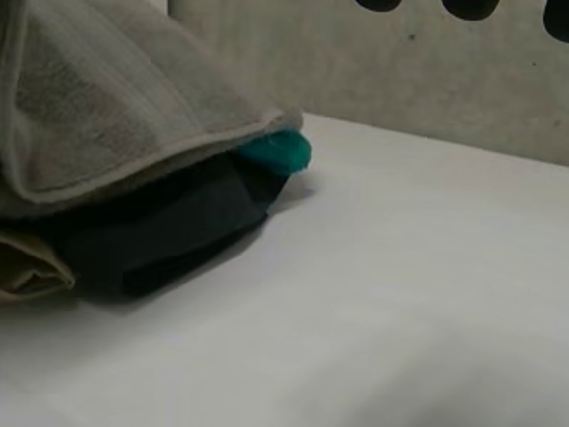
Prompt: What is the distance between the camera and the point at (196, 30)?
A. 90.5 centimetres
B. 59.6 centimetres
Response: A. 90.5 centimetres

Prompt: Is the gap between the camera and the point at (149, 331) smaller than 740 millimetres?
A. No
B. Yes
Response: B. Yes

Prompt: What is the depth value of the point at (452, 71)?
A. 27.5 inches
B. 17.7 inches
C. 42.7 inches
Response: A. 27.5 inches

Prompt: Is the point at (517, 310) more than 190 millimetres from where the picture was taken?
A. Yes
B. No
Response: A. Yes

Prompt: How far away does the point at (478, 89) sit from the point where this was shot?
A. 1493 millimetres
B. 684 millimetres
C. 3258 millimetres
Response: B. 684 millimetres

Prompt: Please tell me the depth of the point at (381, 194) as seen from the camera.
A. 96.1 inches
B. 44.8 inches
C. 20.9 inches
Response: C. 20.9 inches

